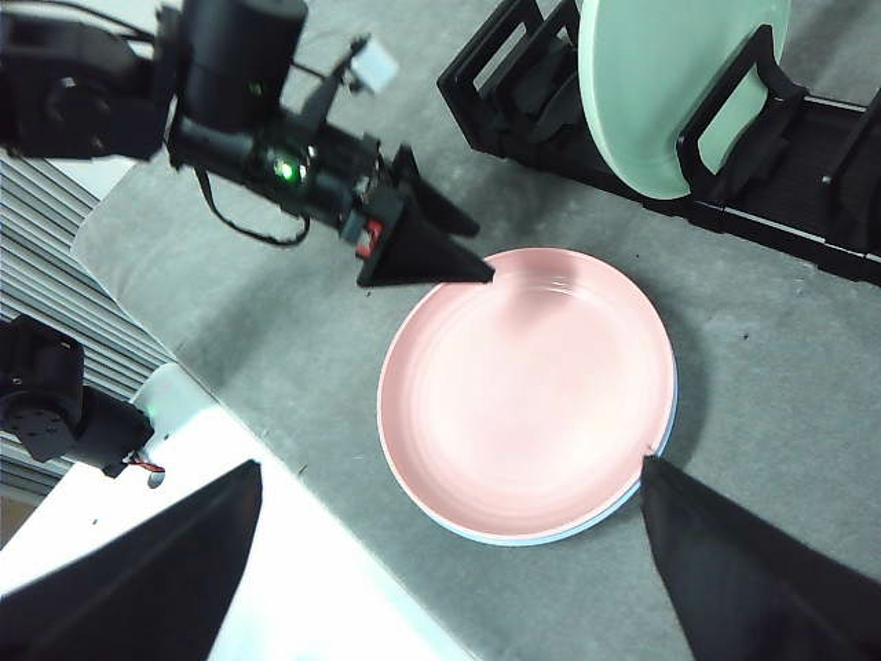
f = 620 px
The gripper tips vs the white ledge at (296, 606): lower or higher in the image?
higher
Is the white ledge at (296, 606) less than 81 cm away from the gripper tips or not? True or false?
true
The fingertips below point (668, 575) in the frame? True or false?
false
